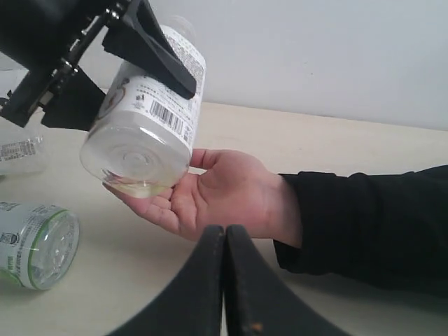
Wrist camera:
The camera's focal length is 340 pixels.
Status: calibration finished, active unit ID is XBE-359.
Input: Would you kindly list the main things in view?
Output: Labelled containers, black grippers, a hand, a black sleeve, a table
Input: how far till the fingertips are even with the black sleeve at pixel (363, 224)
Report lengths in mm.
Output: roughly 126 millimetres
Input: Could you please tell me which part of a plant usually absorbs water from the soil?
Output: The roots
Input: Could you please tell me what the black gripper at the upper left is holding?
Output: A clear container with a label
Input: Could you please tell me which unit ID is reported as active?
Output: The active unit ID is XBE-359.
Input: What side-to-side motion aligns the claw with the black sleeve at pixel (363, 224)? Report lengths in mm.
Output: 106 millimetres right
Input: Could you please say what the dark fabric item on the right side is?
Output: It is a long black sleeve on a person's arm.
